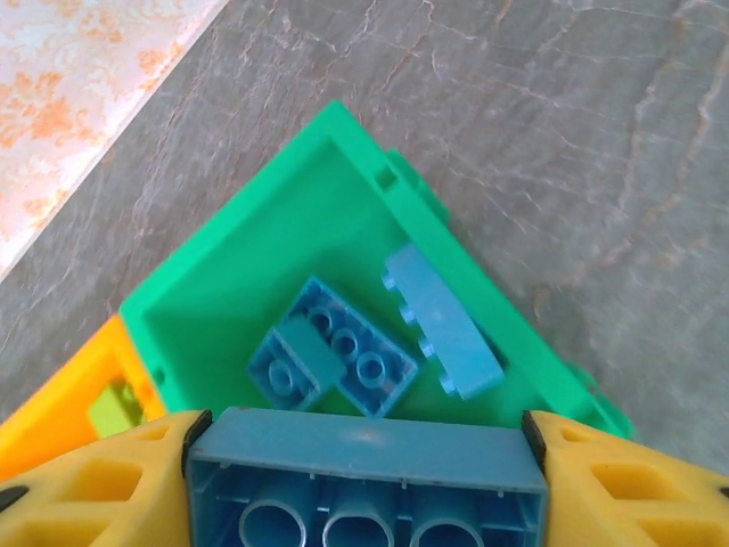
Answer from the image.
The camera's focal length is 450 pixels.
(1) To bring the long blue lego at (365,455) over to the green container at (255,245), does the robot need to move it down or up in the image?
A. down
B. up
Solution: B. up
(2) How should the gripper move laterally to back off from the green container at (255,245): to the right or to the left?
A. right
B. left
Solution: A. right
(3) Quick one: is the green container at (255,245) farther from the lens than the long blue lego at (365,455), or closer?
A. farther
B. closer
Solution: A. farther
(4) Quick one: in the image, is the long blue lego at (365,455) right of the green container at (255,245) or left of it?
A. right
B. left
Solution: A. right
